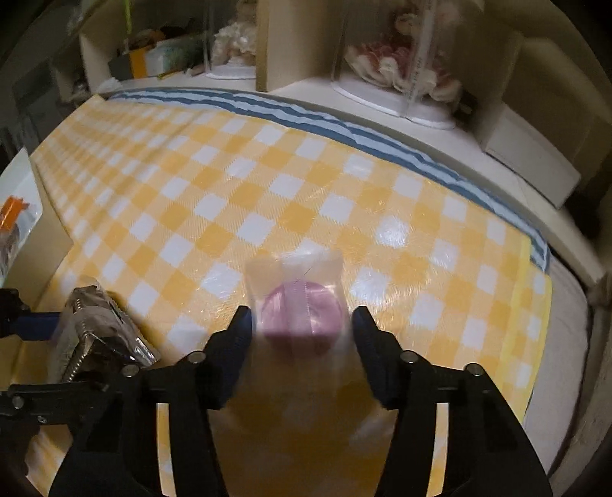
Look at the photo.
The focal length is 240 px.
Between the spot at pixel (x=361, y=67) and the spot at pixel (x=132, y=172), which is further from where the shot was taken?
The spot at pixel (x=361, y=67).

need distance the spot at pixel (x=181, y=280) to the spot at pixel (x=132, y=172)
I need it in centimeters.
13.1 centimetres.

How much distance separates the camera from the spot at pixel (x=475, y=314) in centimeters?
11.4 centimetres.

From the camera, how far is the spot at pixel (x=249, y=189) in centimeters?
15.7 centimetres.

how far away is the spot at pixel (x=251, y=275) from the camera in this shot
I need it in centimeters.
13.1 centimetres.

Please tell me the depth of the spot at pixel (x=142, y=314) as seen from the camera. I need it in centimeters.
11.8 centimetres.

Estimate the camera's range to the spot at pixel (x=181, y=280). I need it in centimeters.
12.9 centimetres.

